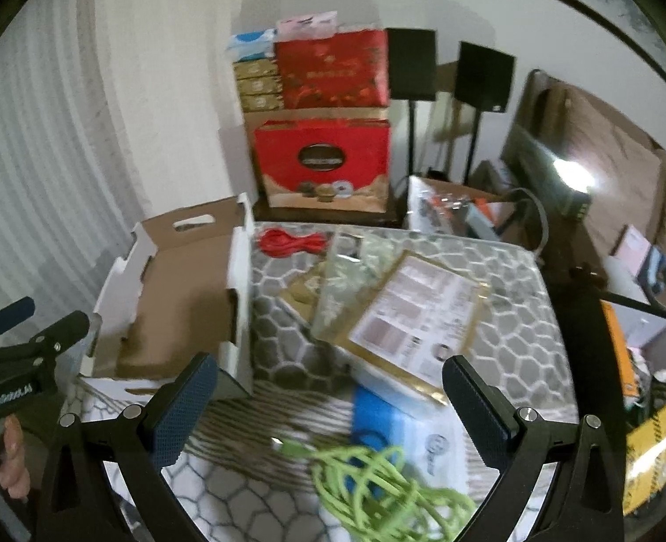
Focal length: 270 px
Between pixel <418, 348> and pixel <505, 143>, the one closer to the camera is pixel <418, 348>.
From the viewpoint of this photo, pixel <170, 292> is 30.6 centimetres away.
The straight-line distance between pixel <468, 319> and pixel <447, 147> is 98.7 centimetres.
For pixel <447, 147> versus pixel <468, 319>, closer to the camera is pixel <468, 319>.
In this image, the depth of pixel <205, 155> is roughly 49.4 centimetres.
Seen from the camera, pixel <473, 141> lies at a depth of 78.7 centimetres.
